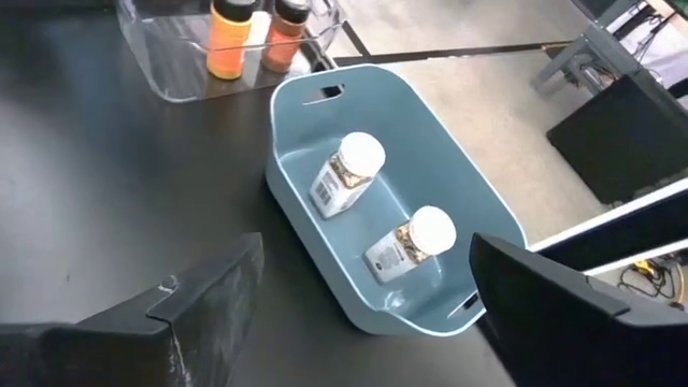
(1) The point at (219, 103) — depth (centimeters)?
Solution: Maybe 44.6 cm.
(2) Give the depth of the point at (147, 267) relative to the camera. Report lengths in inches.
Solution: The point at (147, 267) sits about 12.7 in away.
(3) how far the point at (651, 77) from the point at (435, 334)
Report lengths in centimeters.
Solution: They're about 268.5 cm apart.
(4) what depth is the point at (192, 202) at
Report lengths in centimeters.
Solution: Close to 36.9 cm.
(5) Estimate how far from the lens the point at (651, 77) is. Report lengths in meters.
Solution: It's roughly 2.090 m from the lens.
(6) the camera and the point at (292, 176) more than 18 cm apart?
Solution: yes
